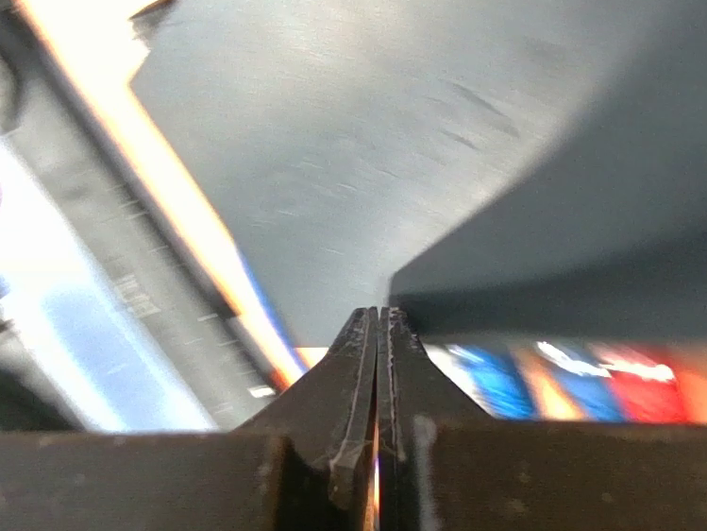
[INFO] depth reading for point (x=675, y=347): 9.9 centimeters
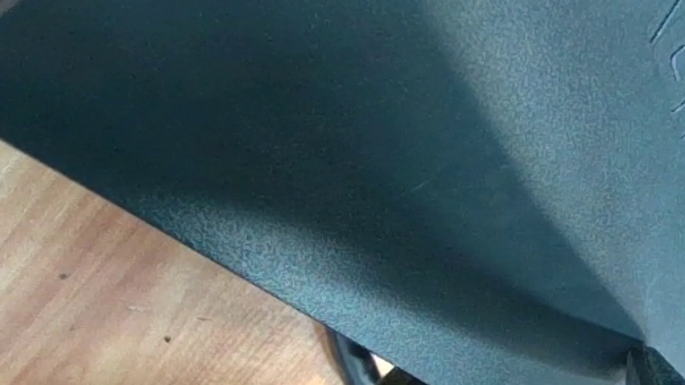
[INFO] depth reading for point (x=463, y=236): 10.1 centimeters
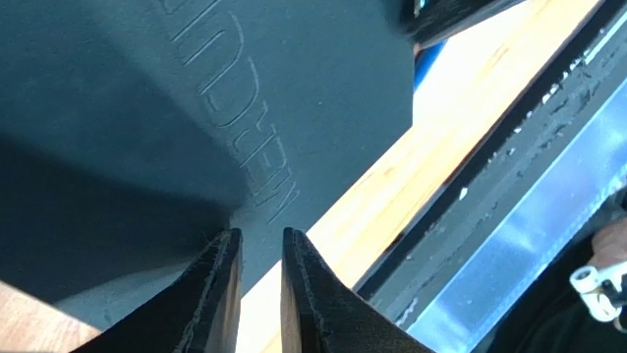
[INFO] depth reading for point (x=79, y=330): 18.2 centimeters
